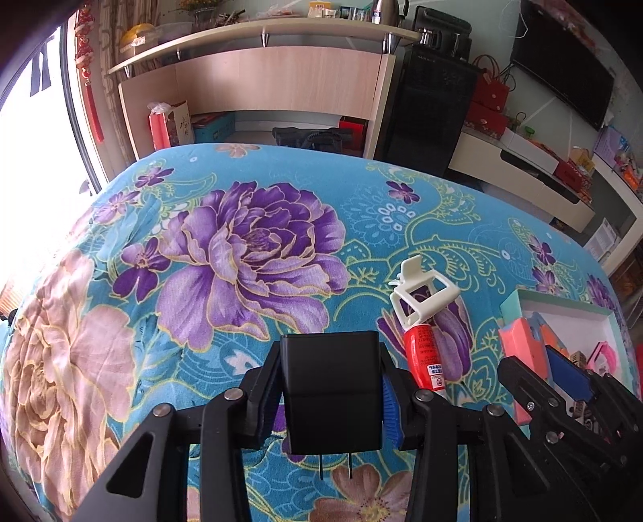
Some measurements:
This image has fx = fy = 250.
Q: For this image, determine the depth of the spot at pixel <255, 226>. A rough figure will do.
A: The depth of the spot at pixel <255, 226> is 238 mm.
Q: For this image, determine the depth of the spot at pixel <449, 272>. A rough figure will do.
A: The depth of the spot at pixel <449, 272> is 229 mm.
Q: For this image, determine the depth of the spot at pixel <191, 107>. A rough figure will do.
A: The depth of the spot at pixel <191, 107> is 1077 mm.
